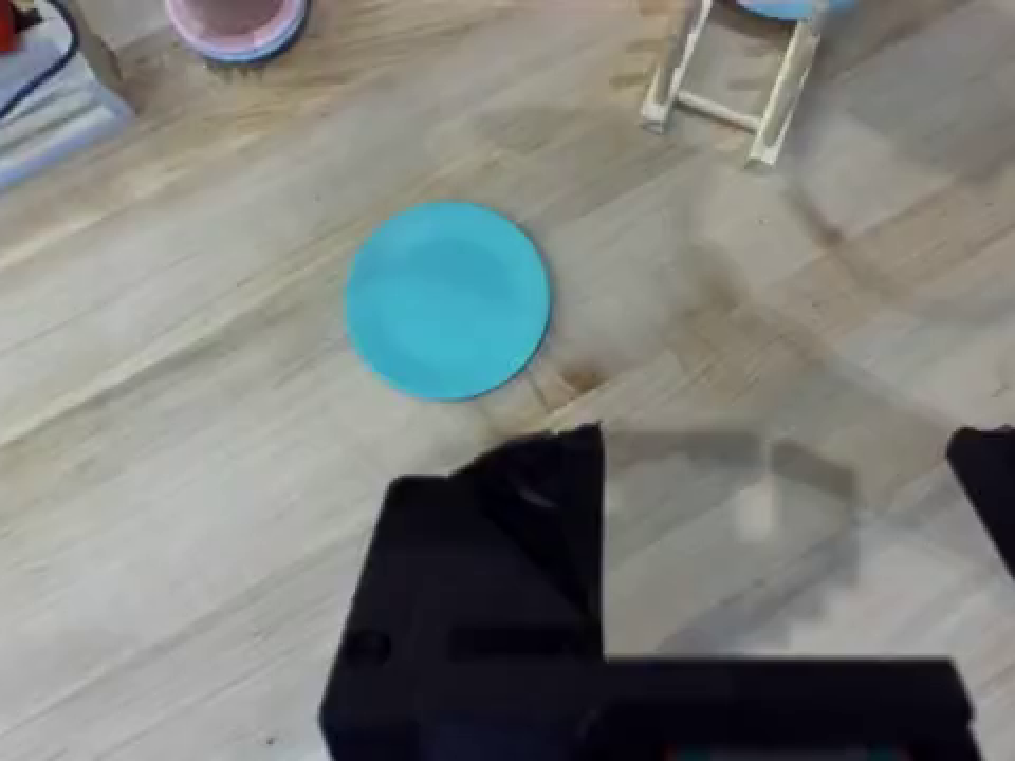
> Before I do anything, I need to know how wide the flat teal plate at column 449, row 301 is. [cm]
11.7 cm
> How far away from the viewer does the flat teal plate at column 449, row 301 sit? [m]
0.437 m
